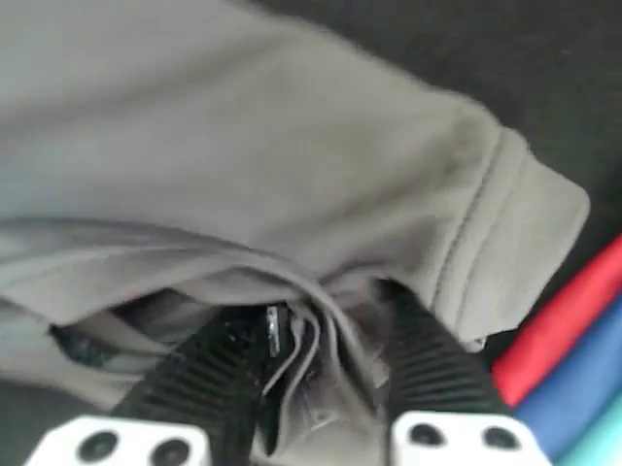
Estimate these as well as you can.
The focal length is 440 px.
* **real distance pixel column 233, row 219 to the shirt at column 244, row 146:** 0.023 meters.
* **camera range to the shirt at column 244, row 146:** 0.133 meters.
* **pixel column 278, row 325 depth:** 0.132 meters.
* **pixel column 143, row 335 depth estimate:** 0.141 meters.
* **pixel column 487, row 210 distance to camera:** 0.136 meters.
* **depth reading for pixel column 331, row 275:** 0.138 meters.
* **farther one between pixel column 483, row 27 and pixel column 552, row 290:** Pixel column 552, row 290.
